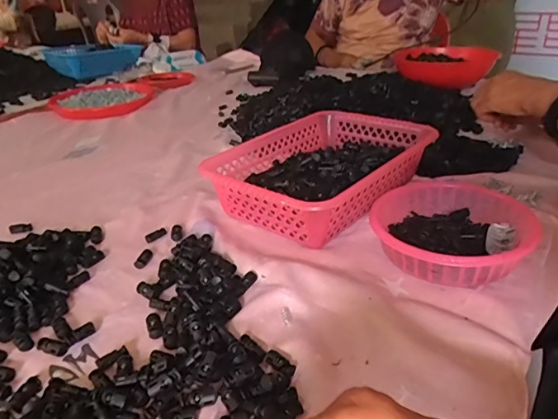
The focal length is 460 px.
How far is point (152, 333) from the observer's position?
0.430 m

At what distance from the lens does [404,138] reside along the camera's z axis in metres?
0.694

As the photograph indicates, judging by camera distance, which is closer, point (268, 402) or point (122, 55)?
point (268, 402)

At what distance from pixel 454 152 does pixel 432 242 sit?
262mm

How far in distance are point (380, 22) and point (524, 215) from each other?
3.323ft

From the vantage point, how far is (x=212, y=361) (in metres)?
0.378

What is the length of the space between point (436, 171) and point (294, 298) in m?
0.339

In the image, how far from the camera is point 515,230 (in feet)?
1.647

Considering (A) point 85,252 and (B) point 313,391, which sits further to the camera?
(A) point 85,252

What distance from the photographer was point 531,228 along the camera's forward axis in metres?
0.473

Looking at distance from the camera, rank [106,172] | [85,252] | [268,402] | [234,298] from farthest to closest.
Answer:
[106,172] → [85,252] → [234,298] → [268,402]

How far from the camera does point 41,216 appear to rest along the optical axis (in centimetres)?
64.6

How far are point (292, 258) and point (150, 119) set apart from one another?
616mm

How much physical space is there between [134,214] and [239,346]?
30.8 centimetres

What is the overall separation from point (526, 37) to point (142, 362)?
81.22 inches

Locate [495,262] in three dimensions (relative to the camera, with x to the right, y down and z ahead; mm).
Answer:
(200, 49, 428)

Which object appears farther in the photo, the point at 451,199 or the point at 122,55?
the point at 122,55

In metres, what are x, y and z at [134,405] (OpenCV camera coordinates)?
(-0.113, 0.154, 0.364)

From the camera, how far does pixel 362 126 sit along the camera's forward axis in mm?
731

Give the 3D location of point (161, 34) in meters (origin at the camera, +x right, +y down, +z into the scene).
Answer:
(-0.429, -0.640, 1.685)

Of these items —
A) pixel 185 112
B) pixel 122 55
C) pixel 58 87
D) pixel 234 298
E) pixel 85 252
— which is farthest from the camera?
pixel 122 55

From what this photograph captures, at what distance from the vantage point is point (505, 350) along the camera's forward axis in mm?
389

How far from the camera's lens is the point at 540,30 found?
1839mm
